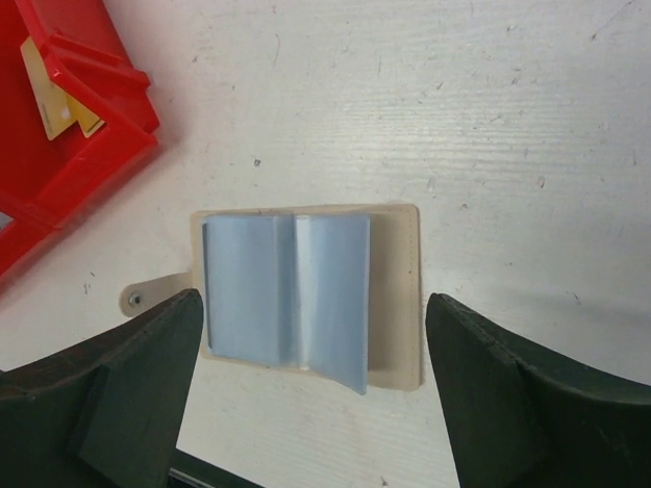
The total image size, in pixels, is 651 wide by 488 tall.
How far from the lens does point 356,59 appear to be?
10.07 inches

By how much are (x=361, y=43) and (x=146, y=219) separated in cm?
20.1

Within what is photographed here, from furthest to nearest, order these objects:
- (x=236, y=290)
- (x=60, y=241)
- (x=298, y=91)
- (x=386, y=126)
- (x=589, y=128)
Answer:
(x=60, y=241) → (x=236, y=290) → (x=298, y=91) → (x=386, y=126) → (x=589, y=128)

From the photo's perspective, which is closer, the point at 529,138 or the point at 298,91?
the point at 529,138

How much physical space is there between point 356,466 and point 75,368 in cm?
23.9

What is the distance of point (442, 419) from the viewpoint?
253 mm

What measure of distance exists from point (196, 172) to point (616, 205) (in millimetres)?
250

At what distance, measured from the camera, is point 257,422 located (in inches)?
12.22

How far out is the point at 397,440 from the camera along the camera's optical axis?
10.47 inches

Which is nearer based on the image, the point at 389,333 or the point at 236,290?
the point at 389,333

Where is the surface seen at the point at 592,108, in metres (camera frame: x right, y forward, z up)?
(0.123, 0.208, 0.062)

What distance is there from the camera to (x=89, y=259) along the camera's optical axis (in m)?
0.373

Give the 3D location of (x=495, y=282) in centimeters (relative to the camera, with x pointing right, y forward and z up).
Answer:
(8.8, 23.4, -2.0)

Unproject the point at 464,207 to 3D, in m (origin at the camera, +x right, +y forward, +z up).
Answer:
(0.072, 0.237, 0.019)

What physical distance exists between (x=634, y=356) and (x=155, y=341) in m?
0.213

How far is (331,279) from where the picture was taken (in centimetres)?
26.5

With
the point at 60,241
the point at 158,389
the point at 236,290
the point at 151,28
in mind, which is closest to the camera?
the point at 158,389

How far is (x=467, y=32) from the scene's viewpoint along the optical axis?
22.8cm

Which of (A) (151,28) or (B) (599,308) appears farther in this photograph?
(A) (151,28)

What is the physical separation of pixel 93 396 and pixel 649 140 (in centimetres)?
23.2

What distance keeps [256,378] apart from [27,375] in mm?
241

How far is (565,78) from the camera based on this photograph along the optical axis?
21.2 centimetres

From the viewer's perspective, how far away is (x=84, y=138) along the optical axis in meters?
0.347
